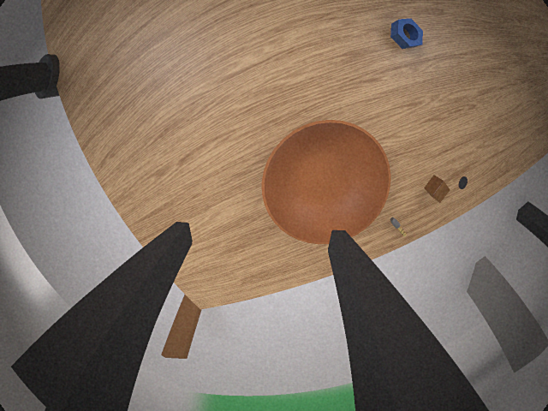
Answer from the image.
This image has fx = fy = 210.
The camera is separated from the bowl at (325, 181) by 10.7 in.
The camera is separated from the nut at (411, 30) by 6.4 in.
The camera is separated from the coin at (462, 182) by 10.3 in.
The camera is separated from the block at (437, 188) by 9.7 in.
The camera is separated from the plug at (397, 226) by 11.6 in.
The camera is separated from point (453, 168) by 10.0 in.
